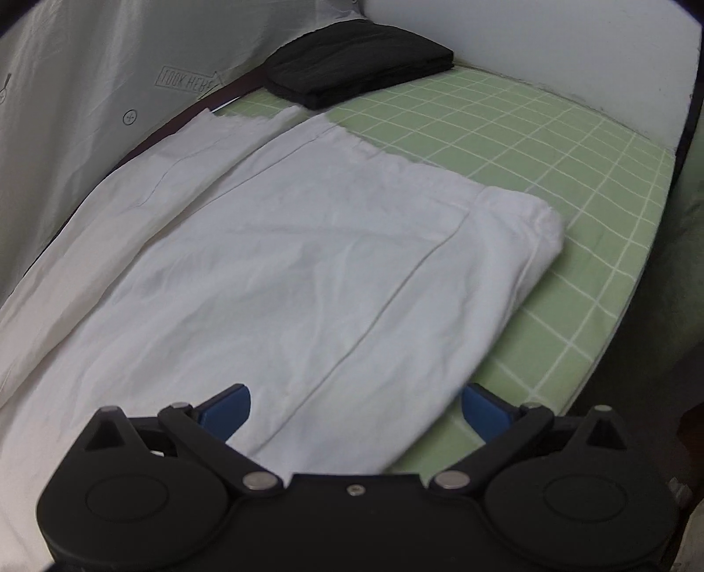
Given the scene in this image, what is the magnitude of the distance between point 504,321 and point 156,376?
21.7cm

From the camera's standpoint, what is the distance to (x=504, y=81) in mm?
363

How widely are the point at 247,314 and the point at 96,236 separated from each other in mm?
324

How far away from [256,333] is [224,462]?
5.39 inches

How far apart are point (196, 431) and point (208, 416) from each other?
22 millimetres

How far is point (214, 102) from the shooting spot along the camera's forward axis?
0.474 m

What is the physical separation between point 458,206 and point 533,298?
0.262 ft

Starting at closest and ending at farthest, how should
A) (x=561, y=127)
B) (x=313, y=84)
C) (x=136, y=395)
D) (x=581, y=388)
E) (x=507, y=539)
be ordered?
(x=507, y=539) → (x=581, y=388) → (x=136, y=395) → (x=561, y=127) → (x=313, y=84)

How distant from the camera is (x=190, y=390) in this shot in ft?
0.588

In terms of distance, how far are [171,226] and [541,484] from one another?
0.341 meters

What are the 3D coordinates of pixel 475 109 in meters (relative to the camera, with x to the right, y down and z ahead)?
(0.133, -0.224, 0.313)

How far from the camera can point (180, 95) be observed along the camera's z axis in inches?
16.49

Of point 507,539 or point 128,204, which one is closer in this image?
point 507,539

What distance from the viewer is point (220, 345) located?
19.3 centimetres

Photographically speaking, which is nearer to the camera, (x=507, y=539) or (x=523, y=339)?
(x=507, y=539)

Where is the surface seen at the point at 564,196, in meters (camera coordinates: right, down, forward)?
(0.162, -0.086, 0.214)

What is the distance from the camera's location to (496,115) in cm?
29.9

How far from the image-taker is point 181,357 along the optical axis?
0.194 m

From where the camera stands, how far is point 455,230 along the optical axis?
0.197m

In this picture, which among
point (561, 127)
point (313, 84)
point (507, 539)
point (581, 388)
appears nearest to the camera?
point (507, 539)

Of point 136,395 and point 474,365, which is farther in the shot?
point 136,395

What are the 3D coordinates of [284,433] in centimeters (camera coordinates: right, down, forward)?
(-3.8, 6.5, 15.5)

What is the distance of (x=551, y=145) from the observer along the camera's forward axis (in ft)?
0.838
